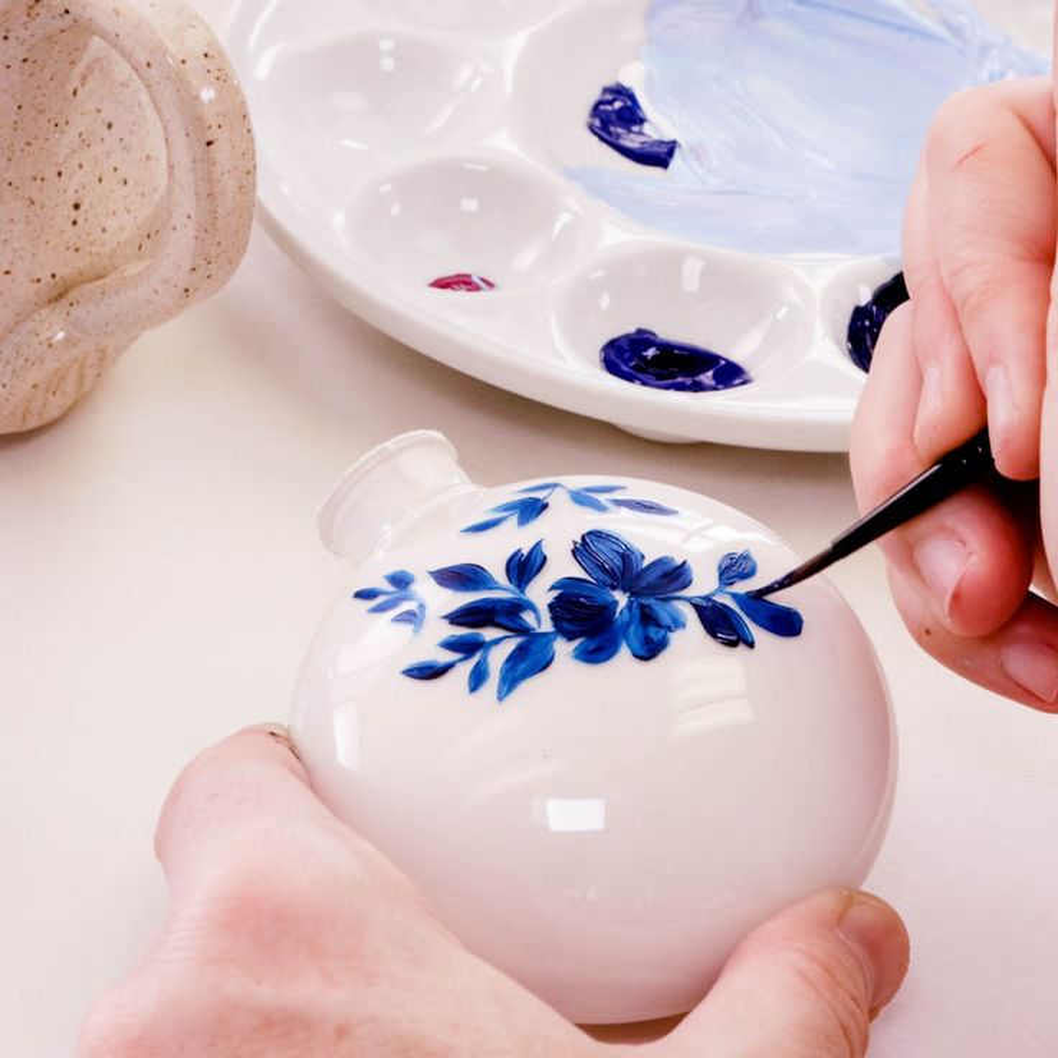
Let me know the depth of the dark navy paint blob at (670,364). Give it in cm. Answer: Roughly 41.7 cm
Tell me the distance between the camera and the white ceramic ornament. Give it in cm. Answer: Roughly 30.1 cm
Does the paintbrush at (899,508) lie farther from the camera than pixel (475,249)? Answer: No
What's the length of the vector from the white ceramic ornament at (590,720) to the paintbrush at (899,508) (cm)? Answer: Roughly 4.7 cm
